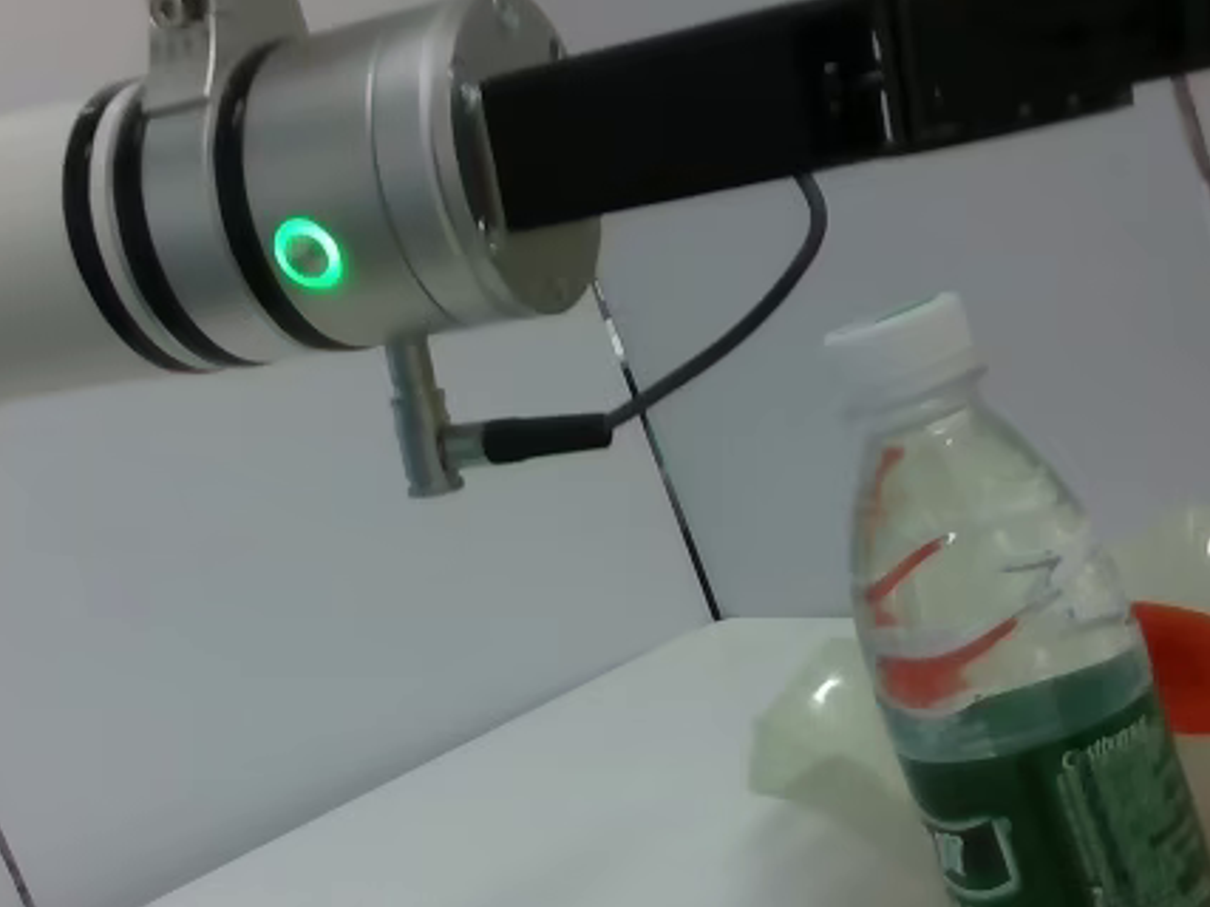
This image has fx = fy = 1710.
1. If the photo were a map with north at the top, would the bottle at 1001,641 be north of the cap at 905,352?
No
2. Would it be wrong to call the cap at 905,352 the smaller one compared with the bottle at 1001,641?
No
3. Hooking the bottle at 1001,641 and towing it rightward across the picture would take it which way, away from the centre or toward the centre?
Away from the centre
